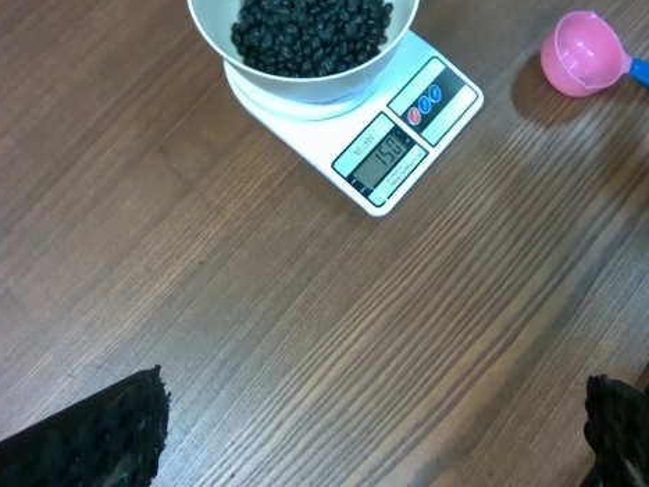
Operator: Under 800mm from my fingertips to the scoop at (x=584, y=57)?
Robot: yes
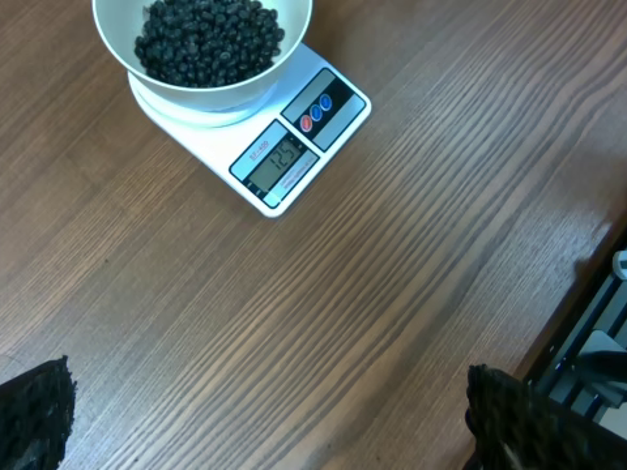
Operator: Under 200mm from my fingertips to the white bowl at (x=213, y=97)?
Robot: no
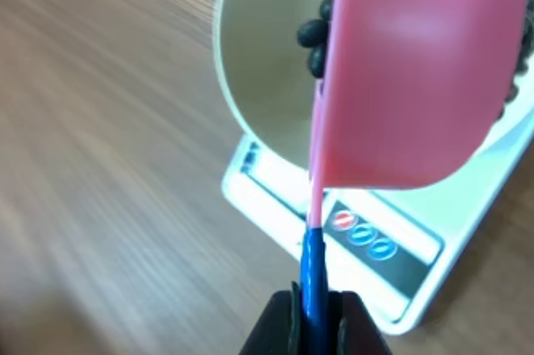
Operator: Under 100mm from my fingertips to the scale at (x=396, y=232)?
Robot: no
